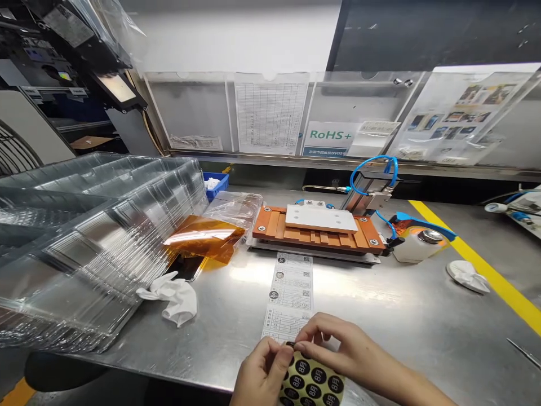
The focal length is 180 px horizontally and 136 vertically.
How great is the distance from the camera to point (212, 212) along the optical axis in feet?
1.79

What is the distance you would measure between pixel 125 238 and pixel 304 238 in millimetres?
354

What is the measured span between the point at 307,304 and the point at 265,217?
270 millimetres

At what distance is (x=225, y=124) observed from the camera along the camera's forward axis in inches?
23.60

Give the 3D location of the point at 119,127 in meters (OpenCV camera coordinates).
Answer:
(-0.590, -0.390, 0.663)

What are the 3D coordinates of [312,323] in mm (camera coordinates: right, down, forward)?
(61, 234, 264)

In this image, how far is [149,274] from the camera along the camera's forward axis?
343mm

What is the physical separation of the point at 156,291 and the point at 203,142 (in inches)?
24.50

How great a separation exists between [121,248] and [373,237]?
1.683 feet

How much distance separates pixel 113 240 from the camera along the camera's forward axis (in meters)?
0.26

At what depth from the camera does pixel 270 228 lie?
1.459 ft

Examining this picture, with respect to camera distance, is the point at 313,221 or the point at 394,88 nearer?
the point at 313,221

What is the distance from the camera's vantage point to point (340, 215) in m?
0.47

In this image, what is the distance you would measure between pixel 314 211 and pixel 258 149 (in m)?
0.38

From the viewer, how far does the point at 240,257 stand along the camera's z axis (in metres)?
0.46

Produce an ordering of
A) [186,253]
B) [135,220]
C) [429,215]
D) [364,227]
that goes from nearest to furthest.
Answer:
[135,220]
[186,253]
[364,227]
[429,215]

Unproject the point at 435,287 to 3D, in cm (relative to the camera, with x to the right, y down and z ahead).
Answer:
(37.9, 25.8, 43.4)

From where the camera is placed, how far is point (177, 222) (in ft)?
1.41

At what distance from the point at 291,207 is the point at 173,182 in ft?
1.00

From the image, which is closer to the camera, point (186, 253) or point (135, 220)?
point (135, 220)

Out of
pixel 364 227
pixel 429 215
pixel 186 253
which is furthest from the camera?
pixel 429 215

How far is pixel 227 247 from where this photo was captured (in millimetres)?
471
